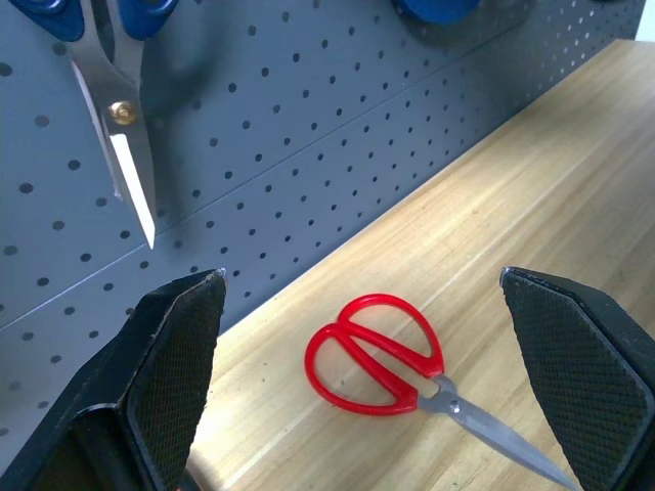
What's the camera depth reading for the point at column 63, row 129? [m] 0.200 metres
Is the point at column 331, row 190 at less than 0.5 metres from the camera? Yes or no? yes
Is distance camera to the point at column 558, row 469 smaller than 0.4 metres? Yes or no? yes
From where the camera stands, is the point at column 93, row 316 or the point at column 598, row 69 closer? the point at column 93, row 316
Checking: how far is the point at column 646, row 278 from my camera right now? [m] 0.262 metres
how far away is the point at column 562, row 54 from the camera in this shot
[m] 0.485 metres
